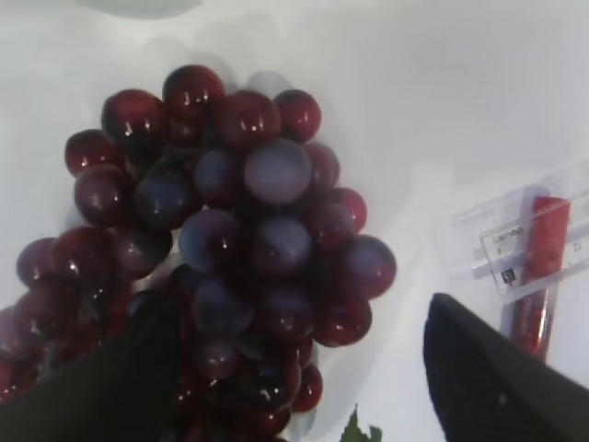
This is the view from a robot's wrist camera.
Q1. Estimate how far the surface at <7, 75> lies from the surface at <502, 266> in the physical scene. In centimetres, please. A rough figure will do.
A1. 20 centimetres

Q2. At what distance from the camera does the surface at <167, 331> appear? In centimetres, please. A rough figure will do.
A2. 11 centimetres

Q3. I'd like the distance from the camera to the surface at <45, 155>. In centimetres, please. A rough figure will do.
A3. 17 centimetres

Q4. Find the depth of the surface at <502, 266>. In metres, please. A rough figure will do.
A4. 0.19 metres

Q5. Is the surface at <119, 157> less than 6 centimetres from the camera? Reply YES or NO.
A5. NO

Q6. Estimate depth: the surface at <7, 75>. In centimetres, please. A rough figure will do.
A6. 16 centimetres

